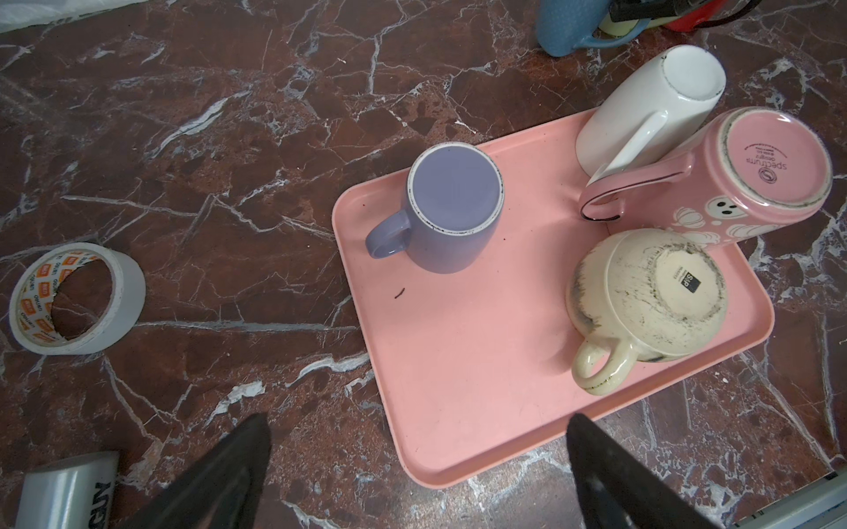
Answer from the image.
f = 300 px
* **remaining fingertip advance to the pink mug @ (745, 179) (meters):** 0.140
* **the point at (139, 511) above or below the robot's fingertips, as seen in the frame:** below
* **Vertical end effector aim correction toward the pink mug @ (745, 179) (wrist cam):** up
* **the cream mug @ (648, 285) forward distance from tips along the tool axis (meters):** 0.117
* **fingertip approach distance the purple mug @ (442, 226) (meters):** 0.143
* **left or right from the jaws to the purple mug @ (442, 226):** right
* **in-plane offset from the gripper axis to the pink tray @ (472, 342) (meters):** right: 0.050, down: 0.101
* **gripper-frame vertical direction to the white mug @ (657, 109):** up
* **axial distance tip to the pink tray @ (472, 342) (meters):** 0.158
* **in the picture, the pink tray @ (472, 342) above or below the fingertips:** above
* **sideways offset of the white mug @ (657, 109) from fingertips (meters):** right: 0.197
